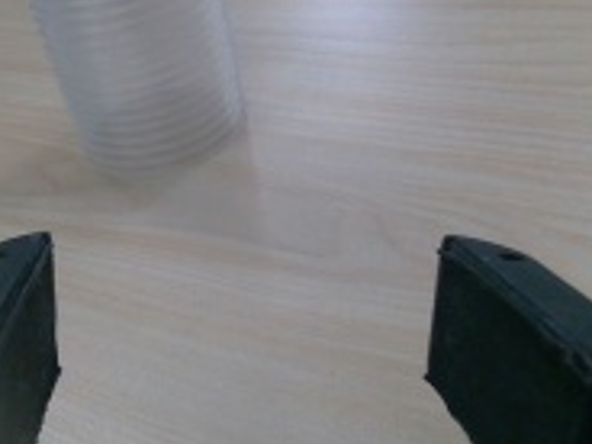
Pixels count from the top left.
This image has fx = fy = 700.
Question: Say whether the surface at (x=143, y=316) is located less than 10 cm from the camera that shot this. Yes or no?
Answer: no

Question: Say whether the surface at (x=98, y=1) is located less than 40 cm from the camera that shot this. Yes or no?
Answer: yes

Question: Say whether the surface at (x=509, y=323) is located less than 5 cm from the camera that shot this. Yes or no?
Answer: no

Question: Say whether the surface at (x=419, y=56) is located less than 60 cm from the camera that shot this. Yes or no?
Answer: yes

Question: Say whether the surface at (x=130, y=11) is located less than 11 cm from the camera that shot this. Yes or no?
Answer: no

